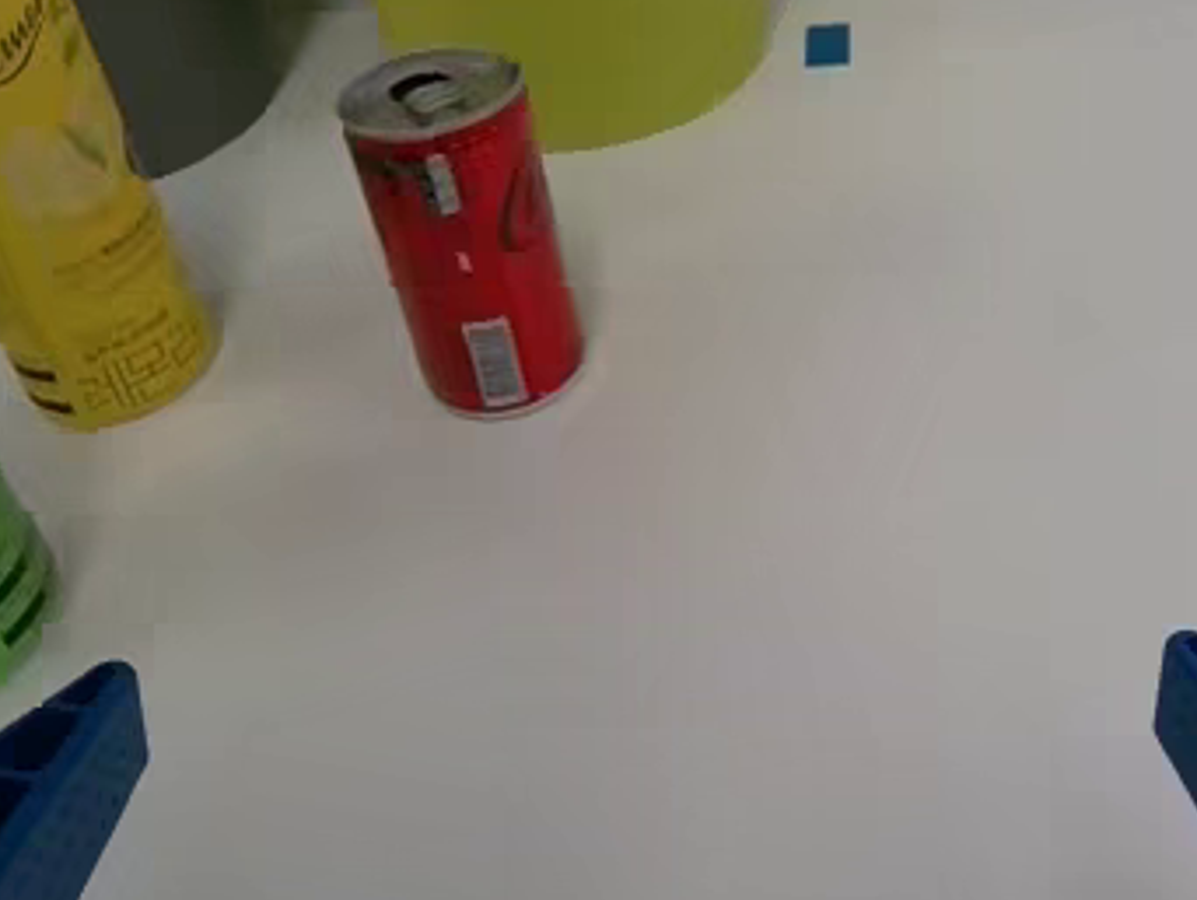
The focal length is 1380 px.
I need the width of the red can.
Around 5.0 centimeters.
Depth reading at the yellow bottle?
Around 39.4 centimeters.
What depth does the camera see the red can at?
Around 38.2 centimeters.
how big is the red can lengthwise
Around 11.1 centimeters.
